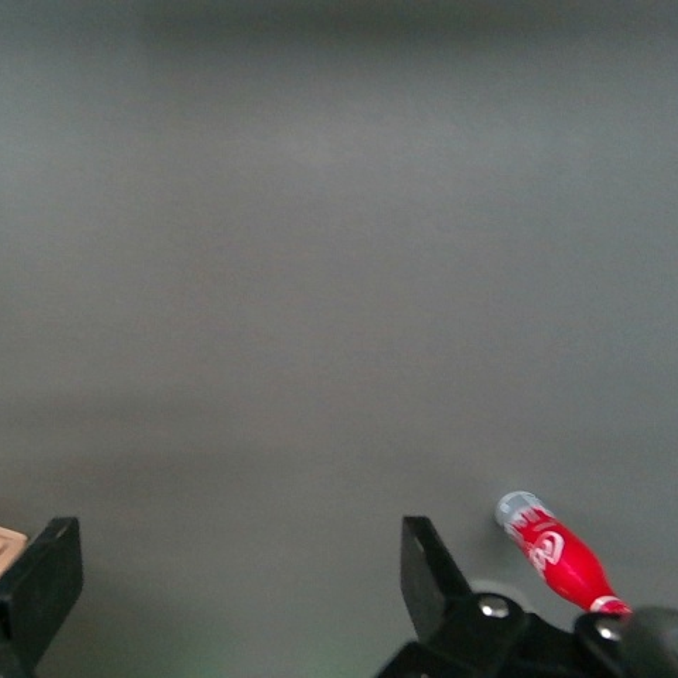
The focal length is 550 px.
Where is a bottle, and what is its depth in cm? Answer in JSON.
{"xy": [551, 548], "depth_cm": 50.6}
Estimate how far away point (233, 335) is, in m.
0.566
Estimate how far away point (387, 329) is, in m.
0.570
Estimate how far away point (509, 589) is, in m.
0.630
